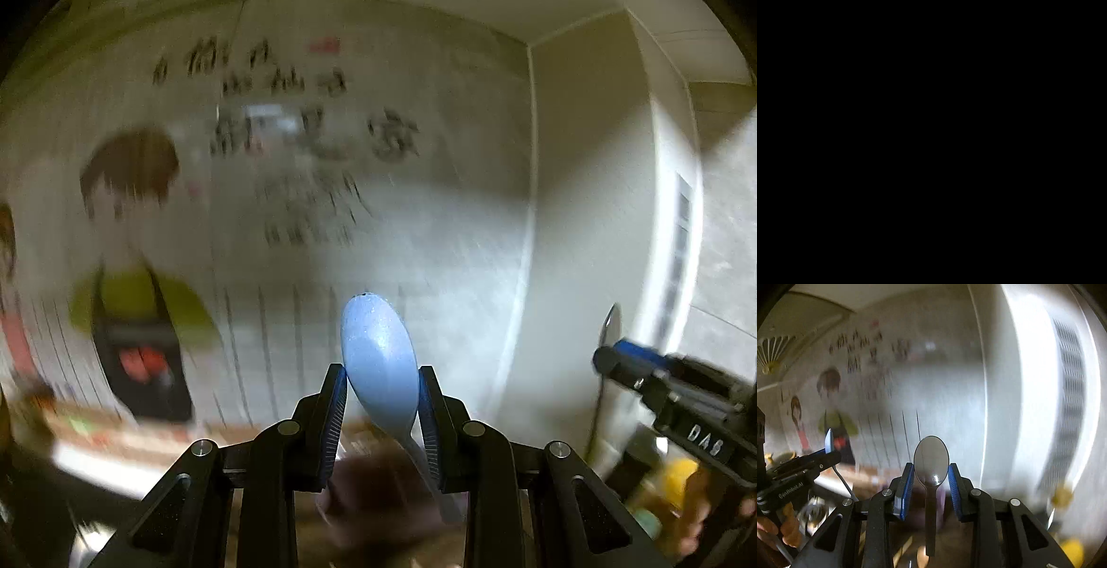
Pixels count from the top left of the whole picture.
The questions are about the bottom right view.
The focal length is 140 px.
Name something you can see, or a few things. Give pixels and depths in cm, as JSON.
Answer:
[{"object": "metal spoon", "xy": [931, 458], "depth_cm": 12.5}]

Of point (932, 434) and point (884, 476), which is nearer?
point (932, 434)

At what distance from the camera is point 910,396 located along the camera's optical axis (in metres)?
0.351

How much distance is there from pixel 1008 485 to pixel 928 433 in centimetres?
25.6

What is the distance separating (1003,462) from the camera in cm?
20.1

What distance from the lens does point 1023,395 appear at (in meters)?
0.130

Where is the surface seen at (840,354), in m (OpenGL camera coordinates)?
(-0.310, 0.266, -0.328)

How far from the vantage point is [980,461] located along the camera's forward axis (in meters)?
0.388

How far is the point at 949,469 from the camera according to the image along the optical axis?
0.394 feet

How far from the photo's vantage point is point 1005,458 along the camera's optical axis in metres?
0.194

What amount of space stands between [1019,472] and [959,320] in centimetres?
36.5

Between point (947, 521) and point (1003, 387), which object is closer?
point (1003, 387)

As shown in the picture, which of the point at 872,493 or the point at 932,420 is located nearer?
the point at 932,420

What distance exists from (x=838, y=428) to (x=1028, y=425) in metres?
0.569

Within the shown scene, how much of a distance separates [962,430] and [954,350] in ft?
0.705

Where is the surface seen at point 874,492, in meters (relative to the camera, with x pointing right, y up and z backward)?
(-0.223, -0.234, -0.463)

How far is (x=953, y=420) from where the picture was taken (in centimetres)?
35.7

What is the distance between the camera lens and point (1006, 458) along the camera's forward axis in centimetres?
19.0
